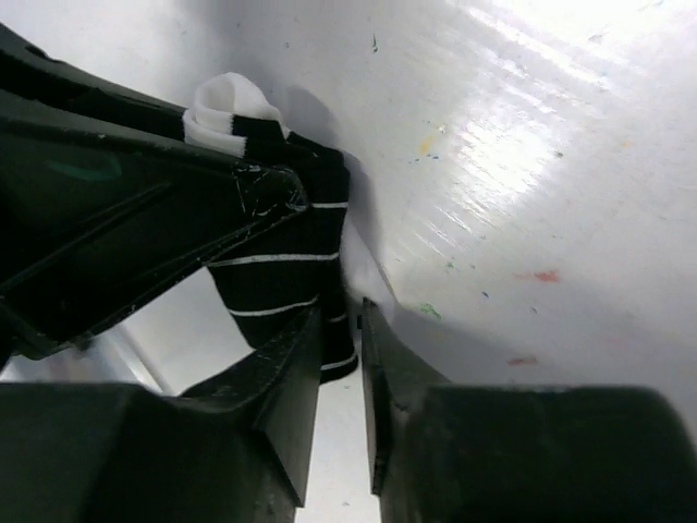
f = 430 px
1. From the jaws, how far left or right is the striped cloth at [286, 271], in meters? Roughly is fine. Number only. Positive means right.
-0.02
